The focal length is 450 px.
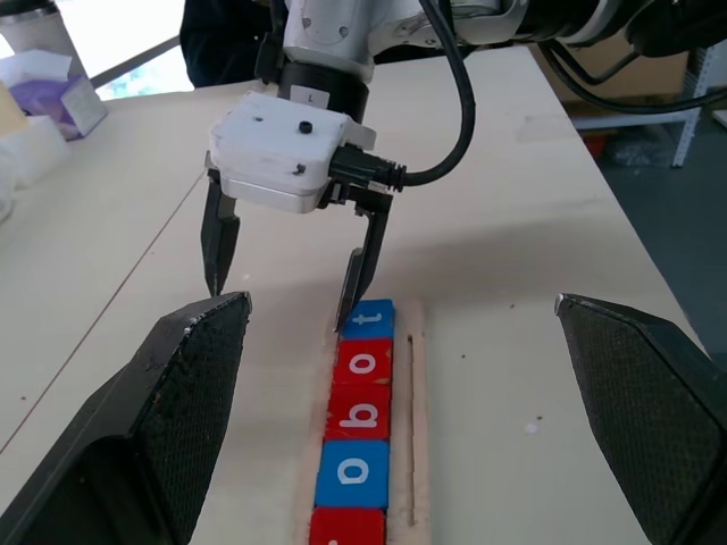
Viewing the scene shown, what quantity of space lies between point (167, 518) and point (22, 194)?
547 mm

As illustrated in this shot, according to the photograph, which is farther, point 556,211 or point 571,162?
point 571,162

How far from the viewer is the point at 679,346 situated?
0.226 feet

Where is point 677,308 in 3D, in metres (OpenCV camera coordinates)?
(0.174, 0.016, 0.245)

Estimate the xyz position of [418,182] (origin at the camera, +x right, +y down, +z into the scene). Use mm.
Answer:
(25, -44, 202)

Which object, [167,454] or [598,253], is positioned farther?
[598,253]

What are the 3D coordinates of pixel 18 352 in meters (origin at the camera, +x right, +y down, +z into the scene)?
(-0.223, 0.047, 0.286)

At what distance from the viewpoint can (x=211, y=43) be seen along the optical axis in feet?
2.519

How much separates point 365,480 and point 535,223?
0.218 meters

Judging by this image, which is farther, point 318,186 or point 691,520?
point 318,186

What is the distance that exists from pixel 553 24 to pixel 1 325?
0.403 meters

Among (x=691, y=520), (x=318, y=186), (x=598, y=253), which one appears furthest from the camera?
(x=598, y=253)

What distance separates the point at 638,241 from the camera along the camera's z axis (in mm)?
290

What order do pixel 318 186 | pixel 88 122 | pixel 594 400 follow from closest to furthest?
pixel 594 400 → pixel 318 186 → pixel 88 122

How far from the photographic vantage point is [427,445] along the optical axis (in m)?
0.201

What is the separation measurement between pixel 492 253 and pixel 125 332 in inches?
9.68

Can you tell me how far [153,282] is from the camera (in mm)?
325

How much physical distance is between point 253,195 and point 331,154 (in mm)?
36

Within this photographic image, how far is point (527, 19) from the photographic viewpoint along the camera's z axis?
0.765 ft

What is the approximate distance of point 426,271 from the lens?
29.4 cm

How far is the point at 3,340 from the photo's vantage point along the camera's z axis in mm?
297

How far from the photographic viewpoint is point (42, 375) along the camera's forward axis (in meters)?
0.269

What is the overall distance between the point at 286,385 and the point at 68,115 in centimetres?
52.2
